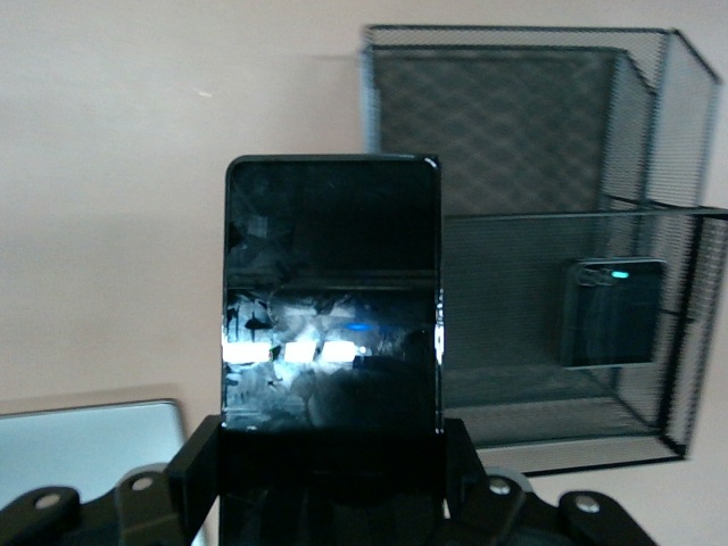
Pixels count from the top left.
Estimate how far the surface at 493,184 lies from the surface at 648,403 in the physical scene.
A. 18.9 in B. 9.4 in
B.
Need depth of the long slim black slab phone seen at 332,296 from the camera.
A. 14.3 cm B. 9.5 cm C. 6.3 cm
A.
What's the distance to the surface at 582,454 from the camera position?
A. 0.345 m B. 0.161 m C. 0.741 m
A.
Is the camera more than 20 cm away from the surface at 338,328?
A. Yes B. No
B.
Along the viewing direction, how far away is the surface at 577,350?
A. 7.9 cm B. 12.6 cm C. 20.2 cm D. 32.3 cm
D.
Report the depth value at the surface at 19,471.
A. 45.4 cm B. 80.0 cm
A.
